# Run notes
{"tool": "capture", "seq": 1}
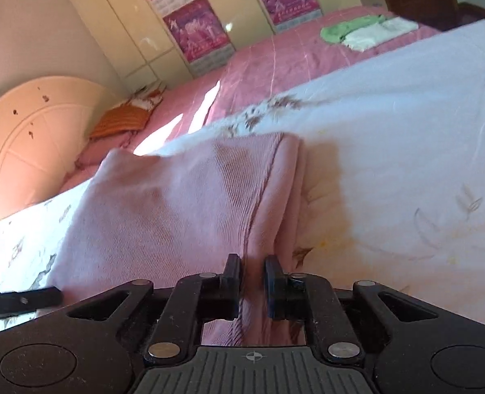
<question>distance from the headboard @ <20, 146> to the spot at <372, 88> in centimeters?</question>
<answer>165.0 centimetres</answer>
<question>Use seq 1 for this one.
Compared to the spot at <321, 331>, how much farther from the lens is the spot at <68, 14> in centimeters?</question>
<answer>177.9 centimetres</answer>
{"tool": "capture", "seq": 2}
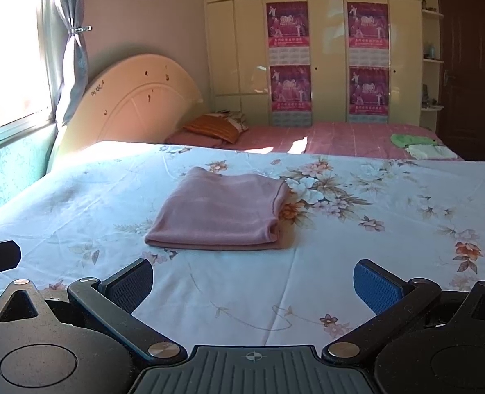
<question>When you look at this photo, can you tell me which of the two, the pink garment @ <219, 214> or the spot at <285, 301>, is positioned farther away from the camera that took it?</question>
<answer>the pink garment @ <219, 214></answer>
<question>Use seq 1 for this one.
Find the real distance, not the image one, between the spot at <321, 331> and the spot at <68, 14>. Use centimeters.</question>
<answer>271.7 centimetres</answer>
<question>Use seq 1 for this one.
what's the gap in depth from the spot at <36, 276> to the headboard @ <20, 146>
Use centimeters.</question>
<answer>90.5 centimetres</answer>
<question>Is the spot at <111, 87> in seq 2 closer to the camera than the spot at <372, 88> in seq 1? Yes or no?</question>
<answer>no</answer>
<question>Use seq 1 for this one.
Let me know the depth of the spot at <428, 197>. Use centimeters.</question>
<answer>17.5 centimetres</answer>
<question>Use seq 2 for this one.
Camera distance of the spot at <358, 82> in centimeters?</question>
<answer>256.1 centimetres</answer>
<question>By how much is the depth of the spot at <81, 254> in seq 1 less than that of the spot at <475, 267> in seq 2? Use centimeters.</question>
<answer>14.6 centimetres</answer>
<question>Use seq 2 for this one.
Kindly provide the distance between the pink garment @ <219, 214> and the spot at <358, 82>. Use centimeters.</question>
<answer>251.3 centimetres</answer>
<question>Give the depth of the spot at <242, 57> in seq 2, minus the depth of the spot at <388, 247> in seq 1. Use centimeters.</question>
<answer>254.5 centimetres</answer>
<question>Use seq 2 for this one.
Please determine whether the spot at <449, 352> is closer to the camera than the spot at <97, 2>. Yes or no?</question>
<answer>yes</answer>
